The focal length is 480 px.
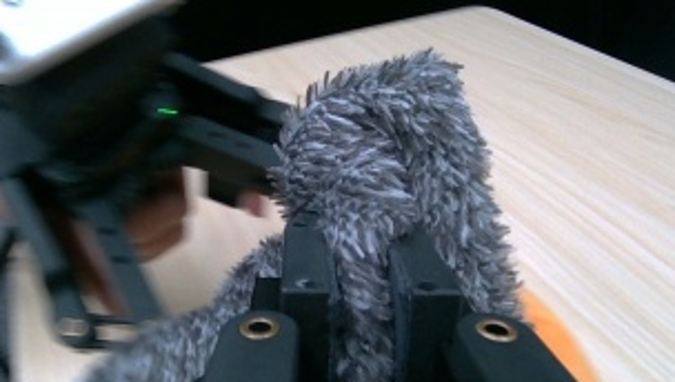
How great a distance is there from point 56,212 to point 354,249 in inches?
4.37

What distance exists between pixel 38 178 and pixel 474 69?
464 mm

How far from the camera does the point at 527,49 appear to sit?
568 millimetres

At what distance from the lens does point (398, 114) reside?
92 mm

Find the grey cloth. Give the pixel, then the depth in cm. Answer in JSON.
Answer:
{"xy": [387, 149], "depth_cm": 9.3}

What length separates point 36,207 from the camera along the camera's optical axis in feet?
0.456

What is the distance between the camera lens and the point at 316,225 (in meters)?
0.092

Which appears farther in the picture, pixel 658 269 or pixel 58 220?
pixel 658 269

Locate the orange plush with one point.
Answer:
[560,338]

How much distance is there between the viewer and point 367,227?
0.287 ft

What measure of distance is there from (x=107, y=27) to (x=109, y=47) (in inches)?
0.53

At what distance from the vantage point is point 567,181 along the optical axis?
373 mm

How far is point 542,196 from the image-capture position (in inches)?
14.11

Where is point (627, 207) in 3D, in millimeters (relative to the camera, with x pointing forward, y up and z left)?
(350, -12, -201)

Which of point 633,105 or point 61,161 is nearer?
point 61,161

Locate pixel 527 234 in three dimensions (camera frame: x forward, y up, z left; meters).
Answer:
(0.326, -0.029, -0.124)

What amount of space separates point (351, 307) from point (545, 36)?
607 millimetres

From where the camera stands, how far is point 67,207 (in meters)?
0.144

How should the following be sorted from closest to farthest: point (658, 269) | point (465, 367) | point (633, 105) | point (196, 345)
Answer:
point (465, 367), point (196, 345), point (658, 269), point (633, 105)
